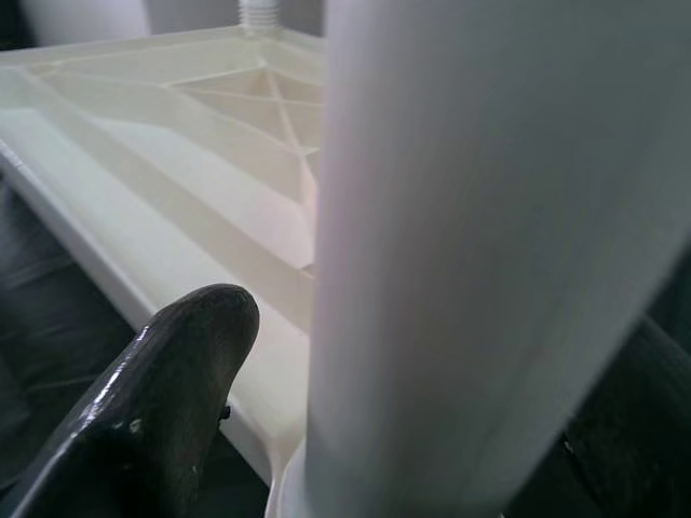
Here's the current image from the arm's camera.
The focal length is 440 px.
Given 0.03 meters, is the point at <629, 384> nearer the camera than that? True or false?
False.
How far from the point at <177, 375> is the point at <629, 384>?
About 67 millimeters, straight-line.
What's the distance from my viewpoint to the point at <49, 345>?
Estimated at 176 millimeters.
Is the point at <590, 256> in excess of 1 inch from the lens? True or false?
True.
